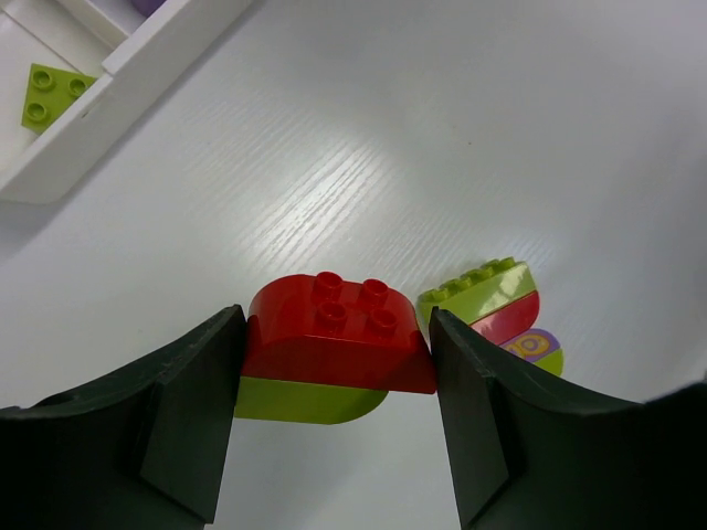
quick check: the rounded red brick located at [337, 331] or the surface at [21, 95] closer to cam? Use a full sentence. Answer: When the rounded red brick located at [337, 331] and the surface at [21, 95] are compared by distance to the camera, the closer is the rounded red brick located at [337, 331].
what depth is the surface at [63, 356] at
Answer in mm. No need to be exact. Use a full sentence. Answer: Along the camera's viewing axis, the surface at [63, 356] is 224 mm out.
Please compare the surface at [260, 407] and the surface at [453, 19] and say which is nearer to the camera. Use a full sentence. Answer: Looking at the surface at [260, 407] and the surface at [453, 19], what sits nearer the lens is the surface at [260, 407].
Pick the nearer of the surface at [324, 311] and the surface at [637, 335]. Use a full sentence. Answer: Between the surface at [324, 311] and the surface at [637, 335], the one closer to the camera is the surface at [324, 311].
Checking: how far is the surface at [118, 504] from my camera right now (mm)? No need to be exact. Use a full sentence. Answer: In camera coordinates, the surface at [118, 504] has a depth of 71 mm.
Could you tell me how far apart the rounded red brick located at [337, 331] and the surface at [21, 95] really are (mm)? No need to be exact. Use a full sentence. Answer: The distance from the rounded red brick located at [337, 331] to the surface at [21, 95] is 226 mm.
